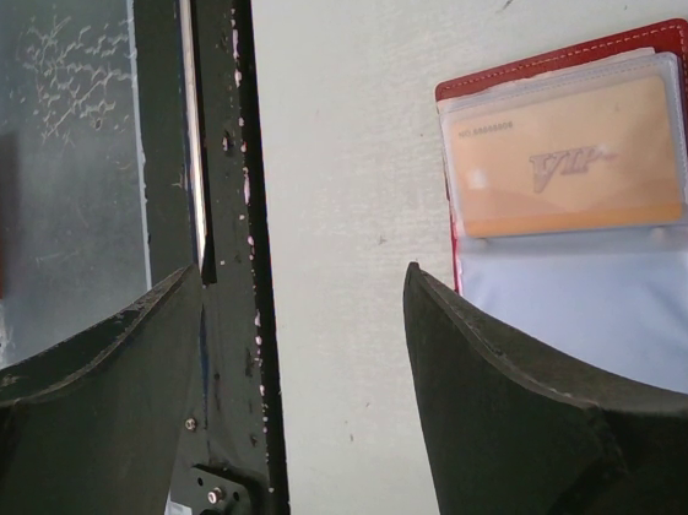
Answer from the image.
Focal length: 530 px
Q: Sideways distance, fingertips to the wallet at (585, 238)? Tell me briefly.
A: Estimate: 11.6 centimeters right.
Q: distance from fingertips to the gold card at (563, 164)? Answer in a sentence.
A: I estimate 13.4 centimeters.
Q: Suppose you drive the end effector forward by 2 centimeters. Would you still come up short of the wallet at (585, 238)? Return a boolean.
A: True
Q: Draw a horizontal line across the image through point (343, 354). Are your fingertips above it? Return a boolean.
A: True.
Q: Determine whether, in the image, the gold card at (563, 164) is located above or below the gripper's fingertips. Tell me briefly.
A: The gold card at (563, 164) appears above the gripper's fingertips in the image.
